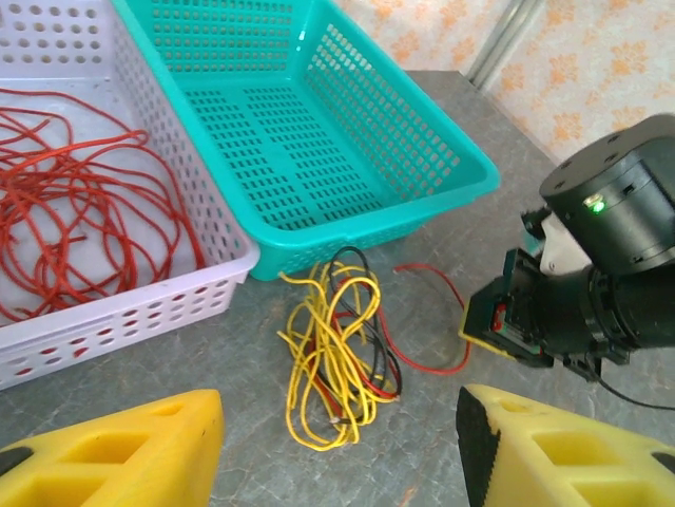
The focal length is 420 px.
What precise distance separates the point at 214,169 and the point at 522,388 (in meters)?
0.33

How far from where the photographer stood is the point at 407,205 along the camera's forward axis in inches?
12.30

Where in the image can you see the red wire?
[452, 285]

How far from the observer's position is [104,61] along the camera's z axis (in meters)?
0.43

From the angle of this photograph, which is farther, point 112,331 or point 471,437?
point 112,331

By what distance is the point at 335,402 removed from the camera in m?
0.30

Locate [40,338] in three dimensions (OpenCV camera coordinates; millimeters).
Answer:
(-142, 41, 200)

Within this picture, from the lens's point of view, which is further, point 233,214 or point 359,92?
point 359,92

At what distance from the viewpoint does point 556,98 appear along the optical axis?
28.08 inches

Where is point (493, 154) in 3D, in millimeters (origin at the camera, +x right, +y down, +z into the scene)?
(244, -151, 628)

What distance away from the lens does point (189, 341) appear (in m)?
0.30

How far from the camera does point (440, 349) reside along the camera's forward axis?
1.230 feet

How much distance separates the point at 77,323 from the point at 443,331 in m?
0.30

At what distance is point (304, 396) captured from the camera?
0.944ft

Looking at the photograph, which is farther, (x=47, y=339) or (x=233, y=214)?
(x=233, y=214)

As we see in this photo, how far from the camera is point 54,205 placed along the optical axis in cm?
33.0

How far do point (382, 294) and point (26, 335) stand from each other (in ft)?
0.90

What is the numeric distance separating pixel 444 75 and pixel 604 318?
0.62 m
